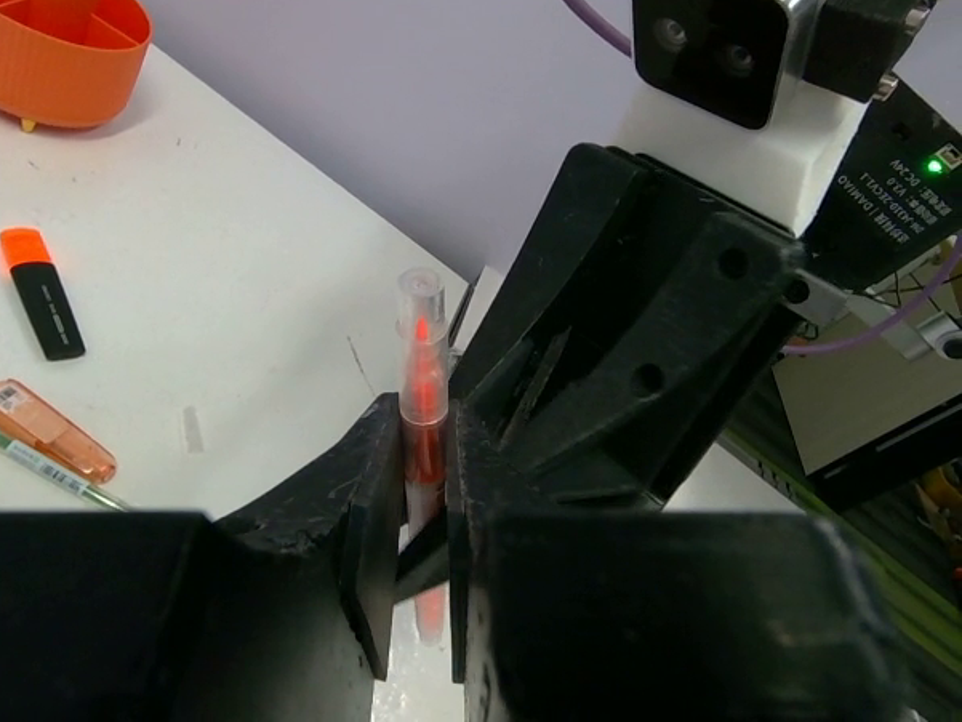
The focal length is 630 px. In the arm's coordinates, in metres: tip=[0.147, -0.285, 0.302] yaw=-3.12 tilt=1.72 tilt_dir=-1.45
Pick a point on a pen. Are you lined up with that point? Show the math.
Pen: pixel (13, 449)
Spot straight below the gripper: below the picture
Error right in the picture ≈ -0.112 m
Error up in the picture ≈ 0.127 m
Picture right, in the arm's axes = (cos(yaw), sin(yaw)) = (cos(-3.12), sin(-3.12)) = (-1.000, -0.022)
Picture up, in the arm's axes = (-sin(yaw), cos(yaw)) = (0.022, -1.000)
Move = error right · picture right + error up · picture up = -0.112 · (-1.000, -0.022) + 0.127 · (0.022, -1.000) = (0.115, -0.125) m
New position = tip + move = (0.147, -0.285) + (0.115, -0.125) = (0.262, -0.410) m
Length of the move = √(0.115² + (-0.125)²) = 0.170 m
Lined up (within 0.02 m)? 0.170 ≥ 0.02, so no
